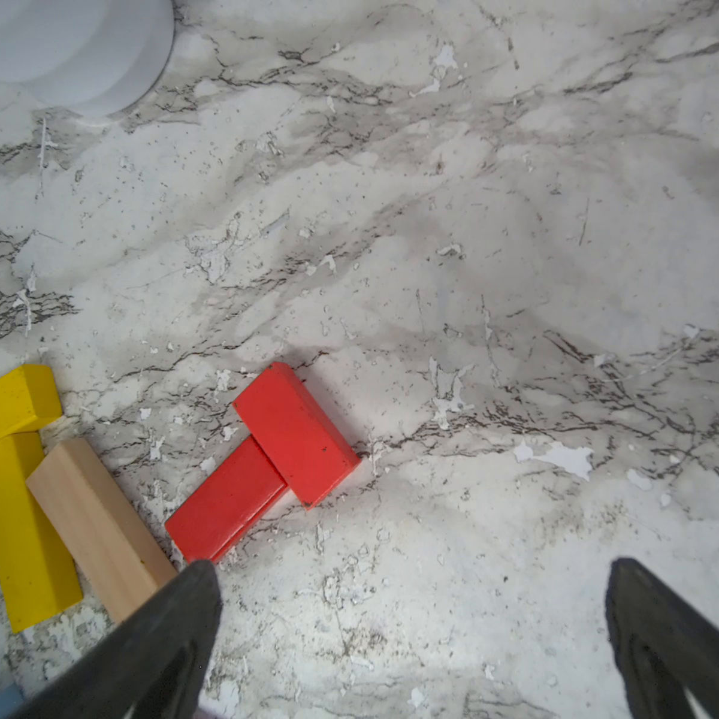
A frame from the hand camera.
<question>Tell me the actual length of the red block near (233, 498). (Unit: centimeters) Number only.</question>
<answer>6.0</answer>
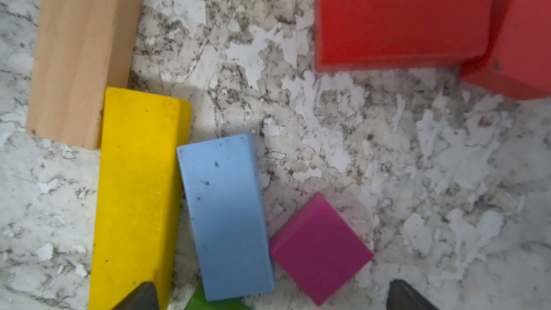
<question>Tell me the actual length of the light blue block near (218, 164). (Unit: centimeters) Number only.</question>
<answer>6.0</answer>
